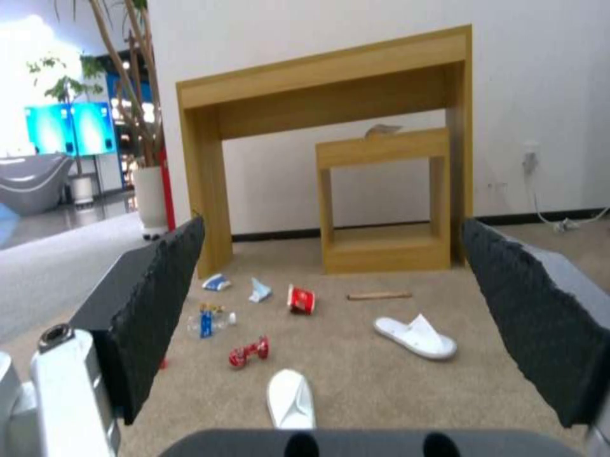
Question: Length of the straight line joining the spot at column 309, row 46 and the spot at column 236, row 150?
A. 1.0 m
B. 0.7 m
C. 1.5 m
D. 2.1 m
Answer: B.

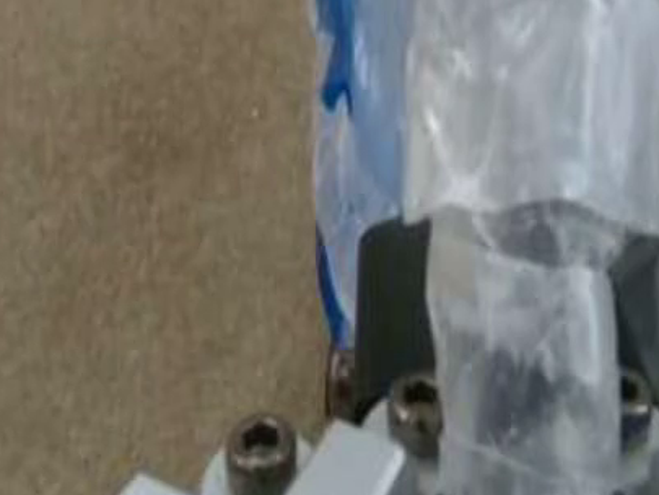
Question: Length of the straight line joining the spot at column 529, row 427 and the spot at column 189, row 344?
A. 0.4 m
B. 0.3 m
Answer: B.

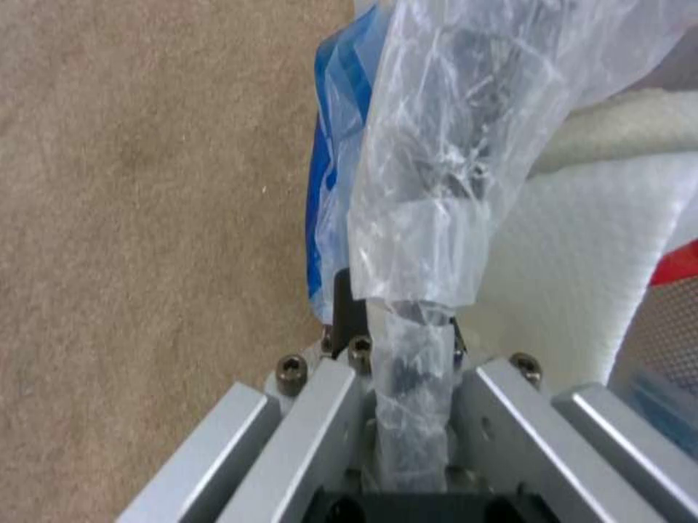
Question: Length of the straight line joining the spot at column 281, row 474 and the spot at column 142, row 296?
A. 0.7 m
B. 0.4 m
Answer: B.

